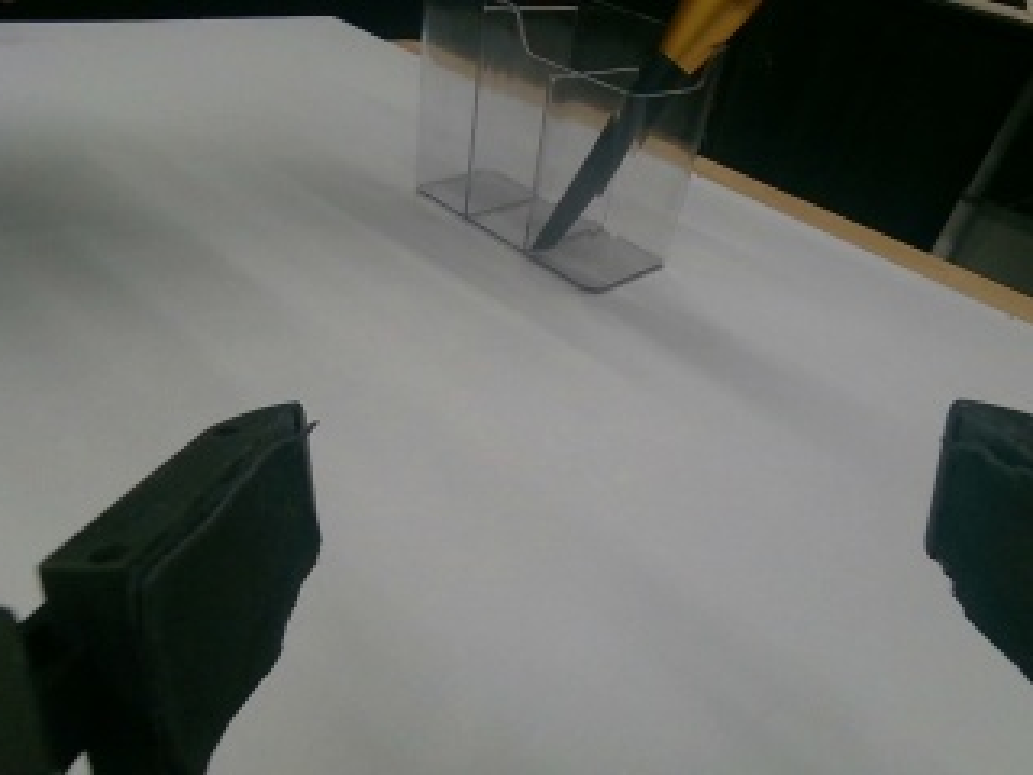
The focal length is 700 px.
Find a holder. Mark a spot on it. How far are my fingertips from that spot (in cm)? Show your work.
Where the fingertips would meet: at (612, 428), depth ≈ 11.2 cm
Holder: at (527, 66), depth ≈ 28.4 cm
Ahead = object depth - fingertip depth = 28.4 - 11.2 = 17.2 cm
Right of the fingertips ≈ -2.1 cm
Down from the fingertips ≈ -13.7 cm
Total distance = sqrt(ahead^2 + right^2 + down^2) = sqrt(17.2^2 + (-2.1)^2 + (-13.7)^2) = 22.1 cm
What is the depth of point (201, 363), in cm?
22.9
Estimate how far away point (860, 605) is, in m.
0.20
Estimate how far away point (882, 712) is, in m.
0.17
